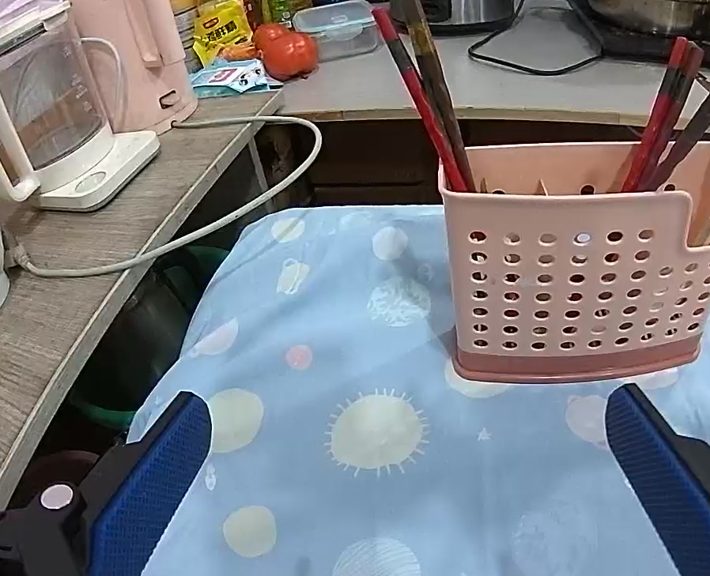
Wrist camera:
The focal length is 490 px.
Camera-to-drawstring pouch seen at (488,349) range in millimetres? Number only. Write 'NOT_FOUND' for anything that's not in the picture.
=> NOT_FOUND
